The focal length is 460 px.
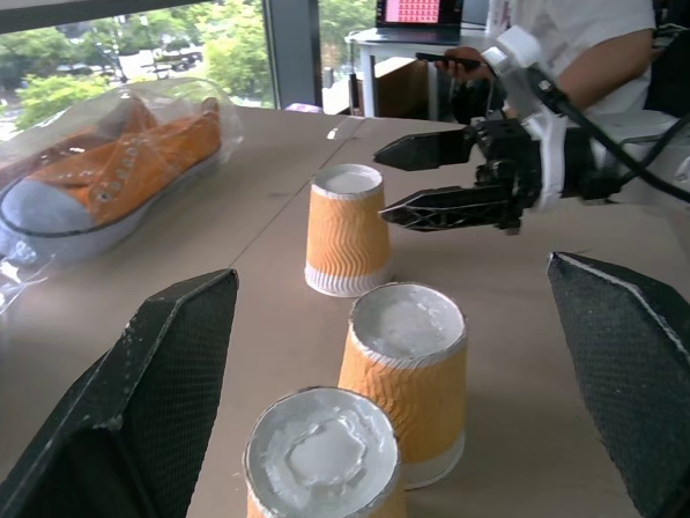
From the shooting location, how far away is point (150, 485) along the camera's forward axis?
0.063 m

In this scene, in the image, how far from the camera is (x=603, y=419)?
79 millimetres

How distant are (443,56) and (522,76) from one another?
29.34 inches

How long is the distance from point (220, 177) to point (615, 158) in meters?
0.420

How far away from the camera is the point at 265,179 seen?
0.542 metres

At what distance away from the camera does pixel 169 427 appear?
2.65 inches

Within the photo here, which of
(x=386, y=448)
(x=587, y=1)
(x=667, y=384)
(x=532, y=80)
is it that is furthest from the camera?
(x=587, y=1)

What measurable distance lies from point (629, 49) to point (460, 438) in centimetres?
88.0

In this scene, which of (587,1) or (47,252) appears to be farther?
(587,1)

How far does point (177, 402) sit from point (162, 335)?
11mm

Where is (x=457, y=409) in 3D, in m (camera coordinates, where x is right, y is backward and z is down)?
(0.055, -0.222, 0.074)

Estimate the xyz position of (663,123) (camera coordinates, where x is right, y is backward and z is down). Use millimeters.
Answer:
(195, -271, -83)

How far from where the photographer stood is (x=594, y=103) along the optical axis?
0.861 m

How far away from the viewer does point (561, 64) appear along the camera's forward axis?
2.857 feet

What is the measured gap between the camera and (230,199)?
1.640 ft

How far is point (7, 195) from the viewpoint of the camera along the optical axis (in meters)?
0.367

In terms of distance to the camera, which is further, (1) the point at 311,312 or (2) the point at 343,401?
(1) the point at 311,312
